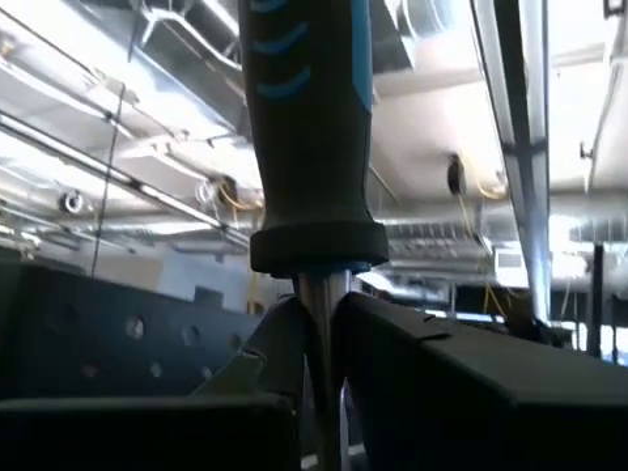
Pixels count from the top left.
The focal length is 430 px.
* **closer: pixel (616,237) or pixel (139,85):** pixel (139,85)
* **3D dist pixel (390,66) to pixel (122,152):** 8.8 feet
* **Euclidean pixel (616,237)–pixel (478,185):** 4.4 feet
* **farther target (pixel (28,49), pixel (593,155)):** pixel (593,155)
* **d(pixel (593,155), pixel (28,49)):** 13.6 feet
